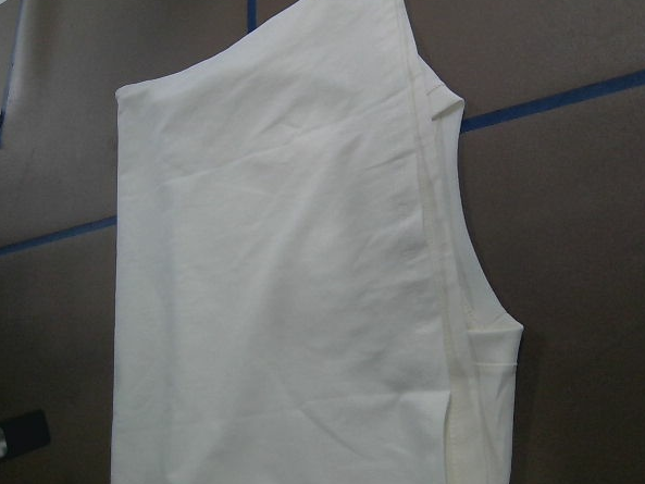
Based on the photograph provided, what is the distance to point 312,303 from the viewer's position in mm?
374

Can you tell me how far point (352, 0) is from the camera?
43.6cm

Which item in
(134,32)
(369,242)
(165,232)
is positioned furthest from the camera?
(134,32)

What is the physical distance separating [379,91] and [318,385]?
0.750 feet

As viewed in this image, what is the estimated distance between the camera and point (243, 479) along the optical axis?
1.174 ft

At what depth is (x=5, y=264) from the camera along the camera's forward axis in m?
0.569

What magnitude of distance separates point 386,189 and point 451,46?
0.122m

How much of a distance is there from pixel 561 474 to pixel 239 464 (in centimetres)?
21.3

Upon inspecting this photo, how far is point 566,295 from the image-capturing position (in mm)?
300

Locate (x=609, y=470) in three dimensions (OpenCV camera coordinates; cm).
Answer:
(15.5, 12.3, 26.7)

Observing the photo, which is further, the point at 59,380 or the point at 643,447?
the point at 59,380

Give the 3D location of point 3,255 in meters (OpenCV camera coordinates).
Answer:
(-0.363, 0.015, 0.576)

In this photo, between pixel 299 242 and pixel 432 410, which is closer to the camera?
pixel 432 410

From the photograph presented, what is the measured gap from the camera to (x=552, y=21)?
0.348 m

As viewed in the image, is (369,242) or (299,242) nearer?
(369,242)

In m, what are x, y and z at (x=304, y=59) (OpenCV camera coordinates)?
(-0.016, -0.161, 0.444)

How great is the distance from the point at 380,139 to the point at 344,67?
0.082 metres

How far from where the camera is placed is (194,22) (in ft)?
1.738

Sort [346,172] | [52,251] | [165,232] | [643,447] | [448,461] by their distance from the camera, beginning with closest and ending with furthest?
[643,447]
[448,461]
[346,172]
[165,232]
[52,251]

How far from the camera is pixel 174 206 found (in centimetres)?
46.5

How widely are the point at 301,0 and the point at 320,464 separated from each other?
39.5cm

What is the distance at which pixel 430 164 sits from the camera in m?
0.357

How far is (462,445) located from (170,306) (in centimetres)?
26.3
